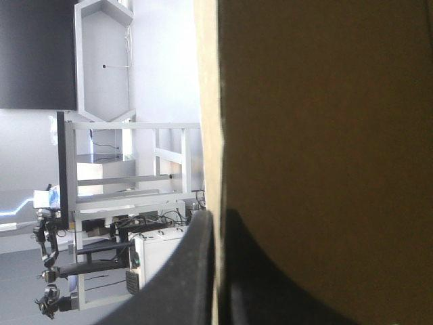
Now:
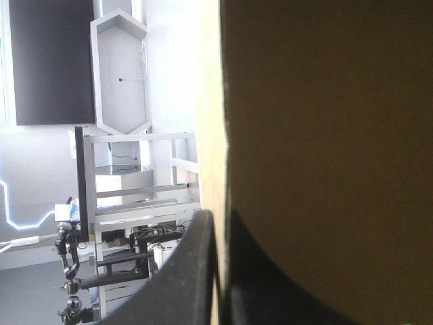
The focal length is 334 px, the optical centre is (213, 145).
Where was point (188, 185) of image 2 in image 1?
[171, 176]
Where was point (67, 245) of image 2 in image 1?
[46, 233]
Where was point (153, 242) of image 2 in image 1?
[134, 232]
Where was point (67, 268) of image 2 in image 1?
[46, 256]
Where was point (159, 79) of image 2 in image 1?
[144, 67]
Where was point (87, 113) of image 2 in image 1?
[68, 99]
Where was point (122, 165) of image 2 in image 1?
[104, 154]
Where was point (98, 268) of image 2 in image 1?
[77, 256]
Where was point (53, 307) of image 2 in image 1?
[30, 295]
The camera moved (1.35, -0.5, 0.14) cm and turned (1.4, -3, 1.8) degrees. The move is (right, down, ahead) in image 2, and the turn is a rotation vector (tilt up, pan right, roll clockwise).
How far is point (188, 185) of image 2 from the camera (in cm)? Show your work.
In image 1: (171, 176)
Lens distortion: small
With the camera's turn undone = (171, 176) rotated by (-1.4, 3, -1.8) degrees = (190, 185)
Shift in x = 190 − 188 = 2 px, too small to triangulate
Depth ≈ 331.1 cm
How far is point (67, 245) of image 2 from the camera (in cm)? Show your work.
In image 1: (46, 233)
Lens distortion: small
With the camera's turn undone = (46, 233) rotated by (-1.4, 3, -1.8) degrees = (69, 244)
Shift in x = 69 − 67 = 2 px, too small to triangulate
Depth ≈ 245.6 cm
